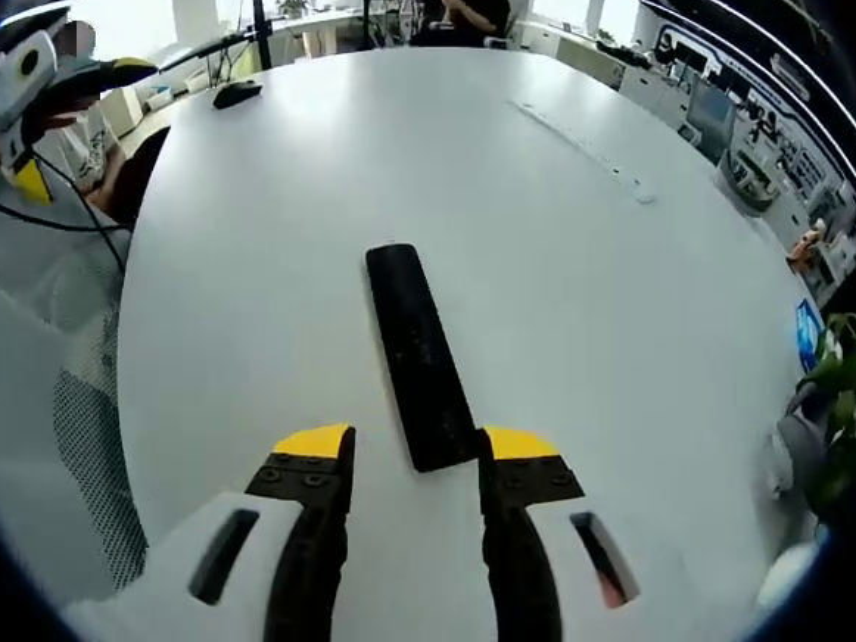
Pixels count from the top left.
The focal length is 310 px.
The slim black remote located at (429, 395) is at a depth of 16.3 centimetres.
A gripper closing on the slim black remote located at (429, 395) needs an opening of about 3.6 centimetres.
